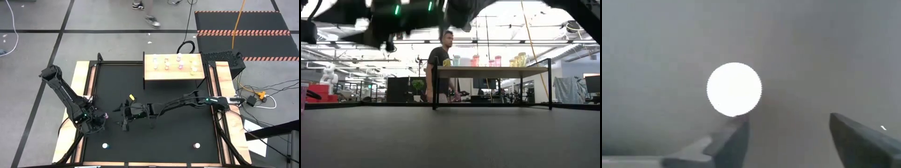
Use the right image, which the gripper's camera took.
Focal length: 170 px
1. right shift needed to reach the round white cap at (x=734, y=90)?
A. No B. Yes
A
